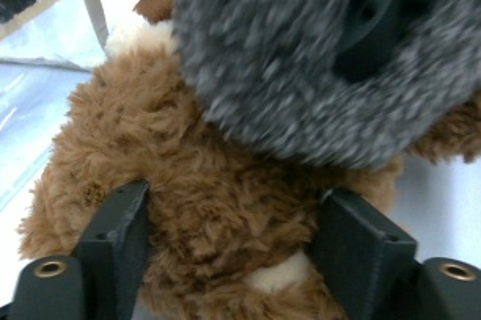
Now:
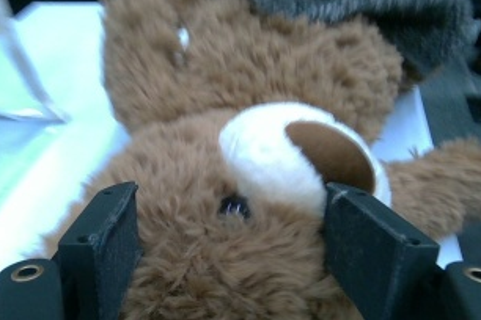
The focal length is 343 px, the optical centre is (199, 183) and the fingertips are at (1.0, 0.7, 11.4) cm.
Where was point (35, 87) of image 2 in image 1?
[104, 35]
